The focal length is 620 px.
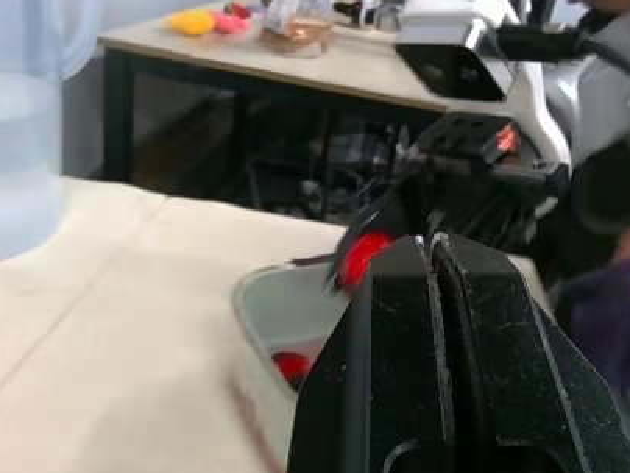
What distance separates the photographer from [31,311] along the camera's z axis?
1.572 ft

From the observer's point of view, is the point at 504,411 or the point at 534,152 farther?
the point at 534,152

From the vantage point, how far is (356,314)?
73 millimetres

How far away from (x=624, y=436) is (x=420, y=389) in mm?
21

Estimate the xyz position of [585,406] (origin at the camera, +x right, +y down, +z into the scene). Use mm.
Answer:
(27, 17, 60)

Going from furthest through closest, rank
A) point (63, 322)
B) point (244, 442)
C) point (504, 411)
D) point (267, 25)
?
point (267, 25), point (63, 322), point (244, 442), point (504, 411)

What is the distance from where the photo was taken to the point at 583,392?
61 mm

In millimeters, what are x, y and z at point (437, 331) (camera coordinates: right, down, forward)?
(14, 11, 68)

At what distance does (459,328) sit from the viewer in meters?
0.07

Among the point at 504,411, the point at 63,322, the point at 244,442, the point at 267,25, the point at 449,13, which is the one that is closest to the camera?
the point at 504,411

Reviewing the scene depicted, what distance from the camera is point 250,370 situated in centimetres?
35.7

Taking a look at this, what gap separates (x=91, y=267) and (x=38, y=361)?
121 mm

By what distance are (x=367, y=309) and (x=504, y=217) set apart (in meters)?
0.21

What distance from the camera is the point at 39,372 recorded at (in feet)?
1.39

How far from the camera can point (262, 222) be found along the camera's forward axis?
25.75 inches

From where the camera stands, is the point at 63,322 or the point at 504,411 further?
the point at 63,322

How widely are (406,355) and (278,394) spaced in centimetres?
27.4

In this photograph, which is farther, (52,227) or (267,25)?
(267,25)

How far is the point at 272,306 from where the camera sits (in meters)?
0.43

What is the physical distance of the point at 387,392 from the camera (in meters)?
0.06

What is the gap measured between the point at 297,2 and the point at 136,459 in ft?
3.91

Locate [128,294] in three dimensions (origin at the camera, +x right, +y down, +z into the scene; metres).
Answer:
(-0.148, 0.046, 0.509)
